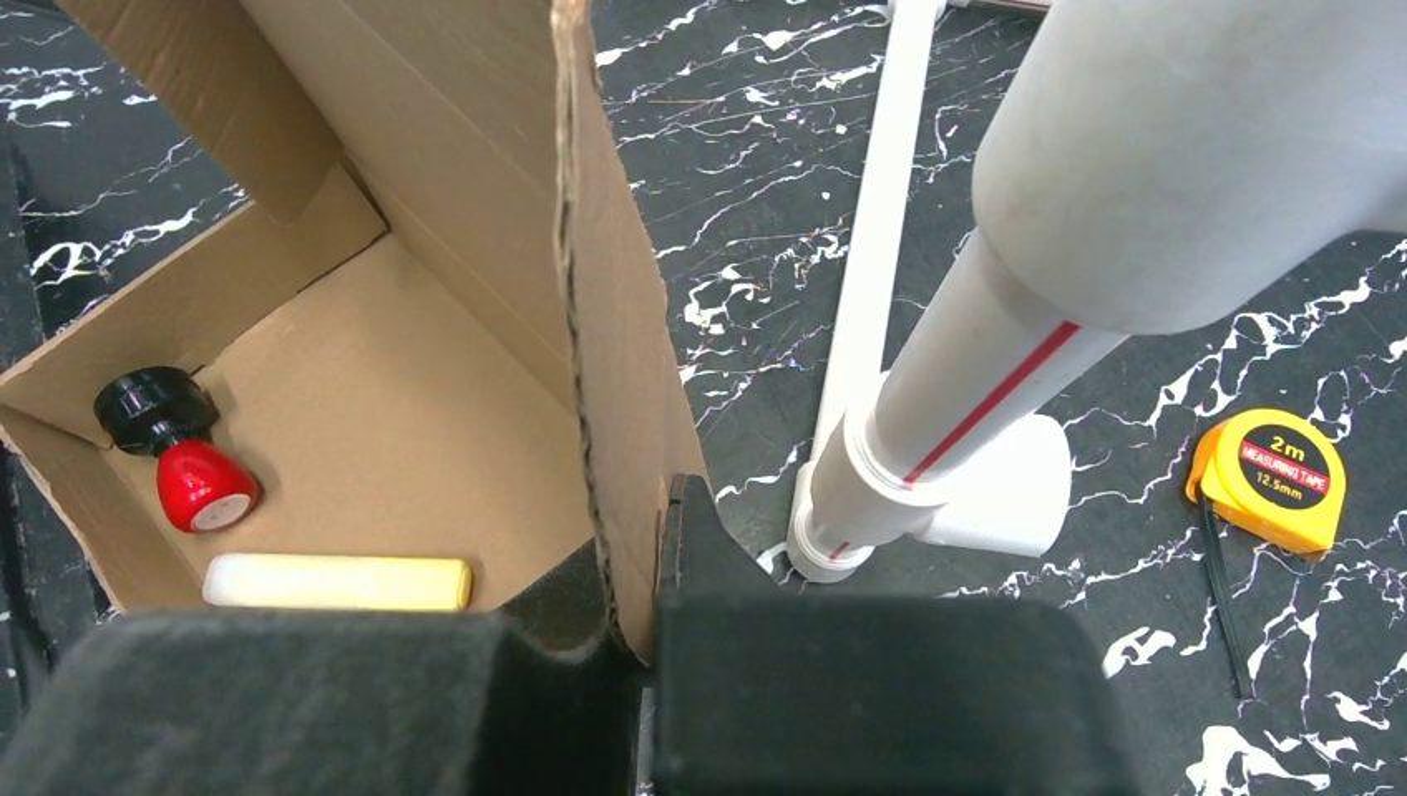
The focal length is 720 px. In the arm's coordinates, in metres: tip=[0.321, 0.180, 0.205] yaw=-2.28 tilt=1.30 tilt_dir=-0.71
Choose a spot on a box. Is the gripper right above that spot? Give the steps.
Box: at (407, 315)
Where the gripper would land: (690, 617)
Offset right in the image ≈ -0.146 m
Offset up in the image ≈ 0.154 m
Image right, in the arm's axes = (cos(yaw), sin(yaw)) = (cos(-2.28), sin(-2.28)) = (-0.651, -0.759)
Image up, in the arm's axes = (-sin(yaw), cos(yaw)) = (0.759, -0.651)
Move = offset right × image right + offset up × image up = -0.146 × (-0.651, -0.759) + 0.154 × (0.759, -0.651) = (0.212, 0.011) m
New position = tip + move = (0.321, 0.180) + (0.212, 0.011) = (0.533, 0.191) m
Distance to move = √(0.212² + 0.011²) = 0.212 m
Lined up (within 0.02 m)? 0.212 ≥ 0.02, so no
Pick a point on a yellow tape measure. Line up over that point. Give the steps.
Yellow tape measure: at (1268, 465)
Where the gripper would land: (690, 617)
Offset right in the image ≈ 0.262 m
Offset up in the image ≈ 0.057 m
Image right, in the arm's axes = (cos(yaw), sin(yaw)) = (cos(-2.28), sin(-2.28)) = (-0.651, -0.759)
Image up, in the arm's axes = (-sin(yaw), cos(yaw)) = (0.759, -0.651)
Move = offset right × image right + offset up × image up = 0.262 × (-0.651, -0.759) + 0.057 × (0.759, -0.651) = (-0.127, -0.236) m
New position = tip + move = (0.321, 0.180) + (-0.127, -0.236) = (0.194, -0.056) m
Distance to move = √((-0.127)² + (-0.236)²) = 0.268 m
Lined up before moving (within 0.02 m)? 0.268 ≥ 0.02, so no
